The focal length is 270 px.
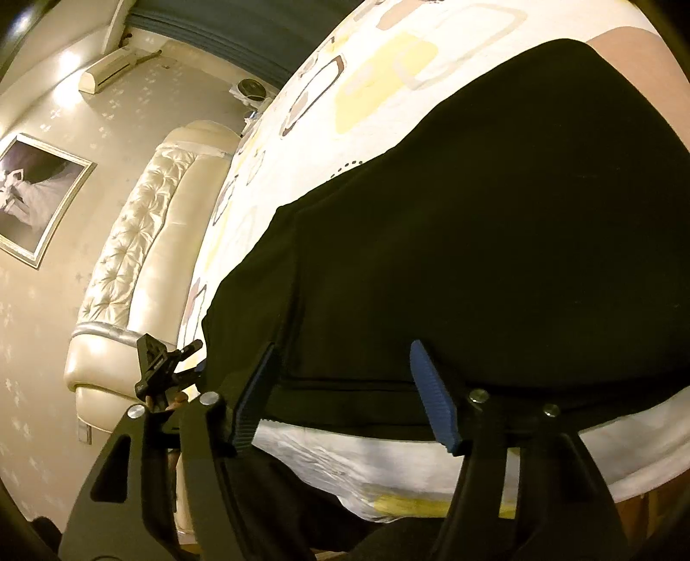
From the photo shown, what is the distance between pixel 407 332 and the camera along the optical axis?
12.5 centimetres

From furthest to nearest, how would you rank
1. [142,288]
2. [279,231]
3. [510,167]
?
1. [142,288]
2. [279,231]
3. [510,167]

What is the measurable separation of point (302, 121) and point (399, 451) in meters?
0.588

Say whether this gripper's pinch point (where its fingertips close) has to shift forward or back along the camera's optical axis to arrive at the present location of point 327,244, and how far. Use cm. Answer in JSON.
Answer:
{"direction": "forward", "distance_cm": 6.6}

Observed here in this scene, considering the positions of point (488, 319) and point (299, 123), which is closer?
point (488, 319)

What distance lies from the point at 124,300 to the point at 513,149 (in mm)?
1406

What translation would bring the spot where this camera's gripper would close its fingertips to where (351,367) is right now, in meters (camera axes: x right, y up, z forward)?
(0.002, -0.014, 0.017)

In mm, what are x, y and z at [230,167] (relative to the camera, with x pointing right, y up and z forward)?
(-752, 721, 1504)

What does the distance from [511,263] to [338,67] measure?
0.623 meters

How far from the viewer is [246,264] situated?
338 mm

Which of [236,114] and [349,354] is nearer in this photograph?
[349,354]

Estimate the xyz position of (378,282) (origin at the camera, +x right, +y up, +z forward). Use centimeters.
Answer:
(1.8, -0.2, 14.4)

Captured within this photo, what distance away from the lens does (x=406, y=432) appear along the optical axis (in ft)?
0.391

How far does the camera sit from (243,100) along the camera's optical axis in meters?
2.133

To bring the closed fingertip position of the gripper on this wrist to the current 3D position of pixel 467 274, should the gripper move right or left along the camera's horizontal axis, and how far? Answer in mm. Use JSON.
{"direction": "right", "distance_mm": 52}

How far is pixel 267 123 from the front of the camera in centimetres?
101.9

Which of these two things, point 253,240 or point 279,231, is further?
point 253,240

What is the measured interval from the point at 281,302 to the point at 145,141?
229.5 cm

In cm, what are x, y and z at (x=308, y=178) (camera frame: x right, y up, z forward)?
(-5.0, 13.5, 33.9)

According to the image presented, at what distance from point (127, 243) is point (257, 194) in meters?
1.064

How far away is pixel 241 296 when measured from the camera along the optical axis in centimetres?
32.5

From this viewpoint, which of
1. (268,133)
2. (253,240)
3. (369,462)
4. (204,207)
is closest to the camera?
(369,462)

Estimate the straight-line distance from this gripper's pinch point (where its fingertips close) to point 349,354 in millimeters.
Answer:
21

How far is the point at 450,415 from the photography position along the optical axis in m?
0.066

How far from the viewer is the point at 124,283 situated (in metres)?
0.960

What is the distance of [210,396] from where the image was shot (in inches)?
2.86

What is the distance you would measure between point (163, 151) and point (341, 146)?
180.5 cm
